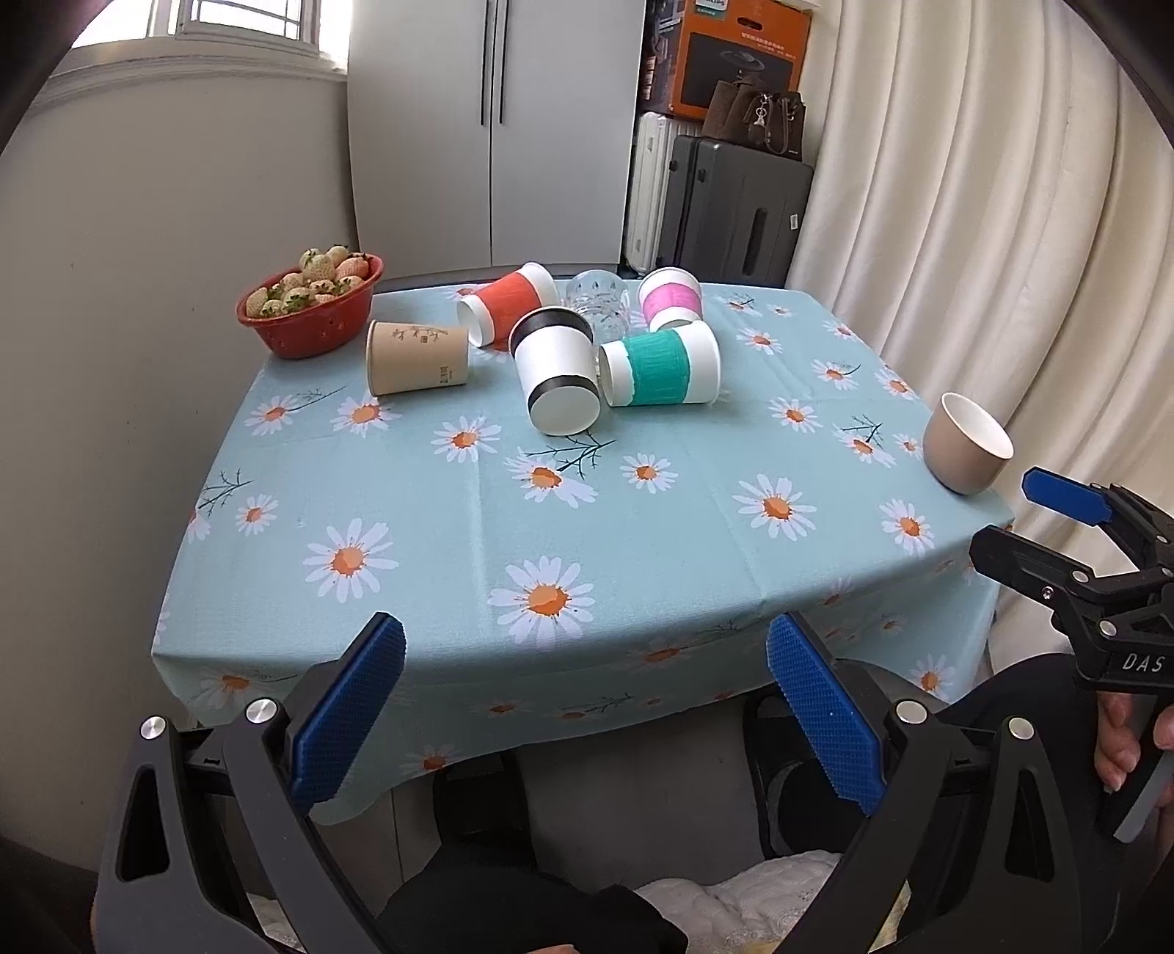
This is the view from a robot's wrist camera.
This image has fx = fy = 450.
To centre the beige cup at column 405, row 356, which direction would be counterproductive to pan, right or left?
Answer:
Right.
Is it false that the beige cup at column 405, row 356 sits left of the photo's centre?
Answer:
No.
